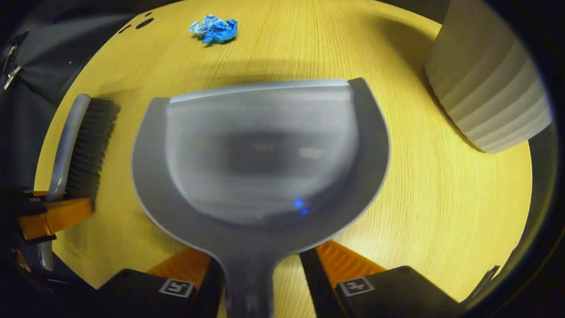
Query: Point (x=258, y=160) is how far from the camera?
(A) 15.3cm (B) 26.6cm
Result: (A) 15.3cm
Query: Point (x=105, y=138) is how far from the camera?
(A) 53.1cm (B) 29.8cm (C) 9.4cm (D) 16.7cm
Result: (D) 16.7cm
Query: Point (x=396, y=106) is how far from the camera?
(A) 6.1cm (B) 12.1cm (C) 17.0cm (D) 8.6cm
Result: (C) 17.0cm
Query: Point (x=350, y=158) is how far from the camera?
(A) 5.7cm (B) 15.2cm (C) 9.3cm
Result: (B) 15.2cm
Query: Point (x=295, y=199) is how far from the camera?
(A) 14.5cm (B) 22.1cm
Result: (A) 14.5cm
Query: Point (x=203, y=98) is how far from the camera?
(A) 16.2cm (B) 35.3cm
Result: (A) 16.2cm
